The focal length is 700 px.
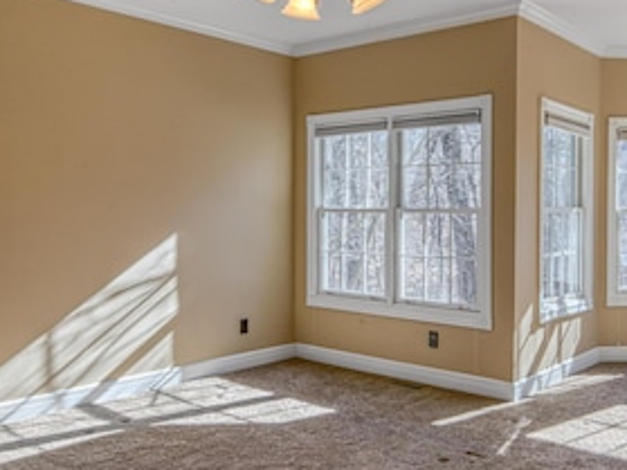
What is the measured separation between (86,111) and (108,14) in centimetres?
69

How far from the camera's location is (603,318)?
19.0 ft

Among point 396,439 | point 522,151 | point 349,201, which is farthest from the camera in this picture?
point 349,201

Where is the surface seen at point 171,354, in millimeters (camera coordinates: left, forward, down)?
(1022, 5270, 872)

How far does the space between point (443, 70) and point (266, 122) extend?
1.62m

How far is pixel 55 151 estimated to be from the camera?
4596 millimetres

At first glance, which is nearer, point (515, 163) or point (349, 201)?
point (515, 163)

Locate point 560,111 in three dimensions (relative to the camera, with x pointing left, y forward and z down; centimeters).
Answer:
(-190, 514, -95)

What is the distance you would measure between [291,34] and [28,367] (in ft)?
10.3

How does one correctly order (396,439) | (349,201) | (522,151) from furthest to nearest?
(349,201), (522,151), (396,439)

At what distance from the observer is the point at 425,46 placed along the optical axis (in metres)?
5.14

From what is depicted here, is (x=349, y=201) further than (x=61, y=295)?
Yes

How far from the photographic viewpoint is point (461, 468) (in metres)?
3.53

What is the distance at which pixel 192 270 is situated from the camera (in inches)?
212

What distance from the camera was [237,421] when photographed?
438 cm

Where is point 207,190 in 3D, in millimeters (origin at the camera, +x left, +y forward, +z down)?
(797, 5471, -352)

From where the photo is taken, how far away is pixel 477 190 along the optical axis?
498cm

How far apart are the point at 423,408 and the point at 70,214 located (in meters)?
2.63

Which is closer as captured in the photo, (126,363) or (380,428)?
(380,428)

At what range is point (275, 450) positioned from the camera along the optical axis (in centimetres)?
385

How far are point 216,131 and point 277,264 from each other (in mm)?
1255

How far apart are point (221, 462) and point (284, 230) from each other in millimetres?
2668

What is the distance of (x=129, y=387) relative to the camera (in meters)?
5.02
